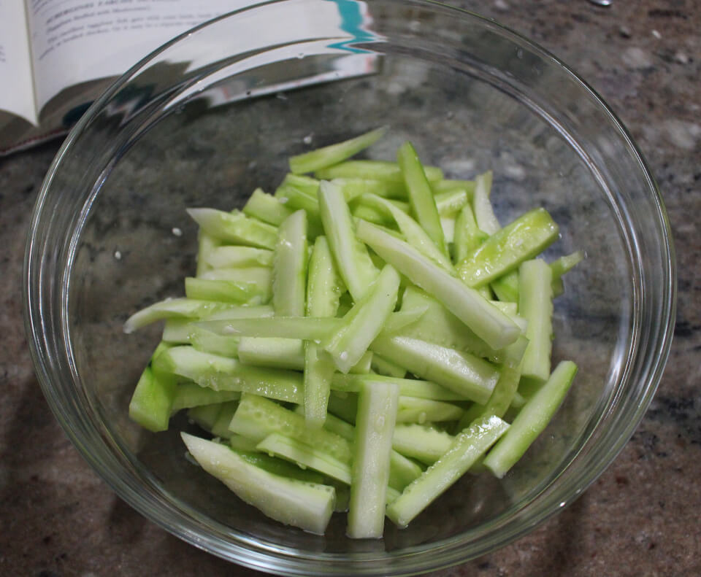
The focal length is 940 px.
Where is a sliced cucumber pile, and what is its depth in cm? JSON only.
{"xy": [358, 340], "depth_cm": 32.9}
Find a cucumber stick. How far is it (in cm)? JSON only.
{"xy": [314, 352], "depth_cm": 33.5}
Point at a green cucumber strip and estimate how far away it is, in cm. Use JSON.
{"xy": [298, 324], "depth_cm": 33.3}
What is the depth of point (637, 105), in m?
0.448
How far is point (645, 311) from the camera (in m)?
0.377
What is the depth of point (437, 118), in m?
0.428
